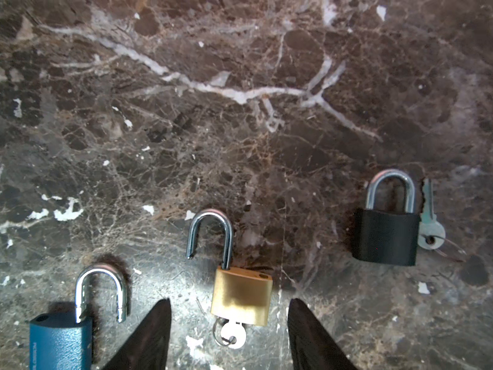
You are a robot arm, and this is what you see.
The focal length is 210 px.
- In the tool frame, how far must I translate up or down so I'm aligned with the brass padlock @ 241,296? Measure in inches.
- The gripper should go 0.8 in down.
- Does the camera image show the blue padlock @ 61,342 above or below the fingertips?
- The blue padlock @ 61,342 appears below the fingertips in the camera image.
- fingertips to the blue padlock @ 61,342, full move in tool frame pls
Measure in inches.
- Shift 4.1 in to the left, 2.0 in down and 0.6 in forward.
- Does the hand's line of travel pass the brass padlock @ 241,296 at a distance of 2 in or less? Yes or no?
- Yes.
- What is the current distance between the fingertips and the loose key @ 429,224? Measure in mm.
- The loose key @ 429,224 is 129 mm away.
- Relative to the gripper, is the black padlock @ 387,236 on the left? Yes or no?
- No.
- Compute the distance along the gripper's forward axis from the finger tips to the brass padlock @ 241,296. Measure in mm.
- Close to 24 mm.
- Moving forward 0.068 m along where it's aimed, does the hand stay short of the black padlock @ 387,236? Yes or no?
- No.
